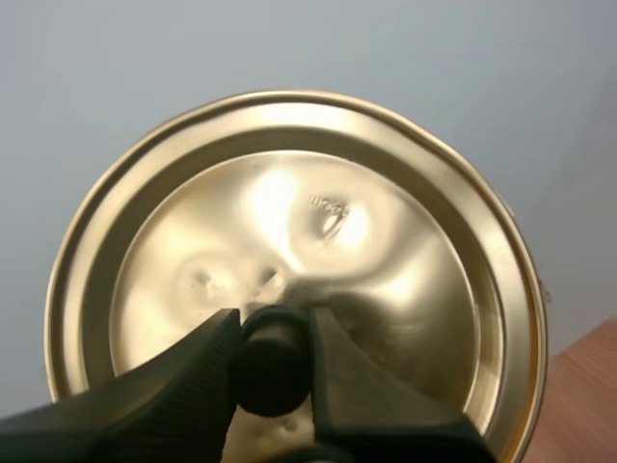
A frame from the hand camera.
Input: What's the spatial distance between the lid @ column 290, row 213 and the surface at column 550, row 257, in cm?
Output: 44.8 cm
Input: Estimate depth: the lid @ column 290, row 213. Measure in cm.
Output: 13.3 cm
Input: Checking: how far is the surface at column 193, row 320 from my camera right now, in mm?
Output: 140 mm
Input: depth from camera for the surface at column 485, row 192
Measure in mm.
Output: 119 mm
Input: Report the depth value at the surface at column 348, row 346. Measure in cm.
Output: 9.3 cm
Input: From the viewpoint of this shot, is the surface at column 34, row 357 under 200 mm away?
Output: no
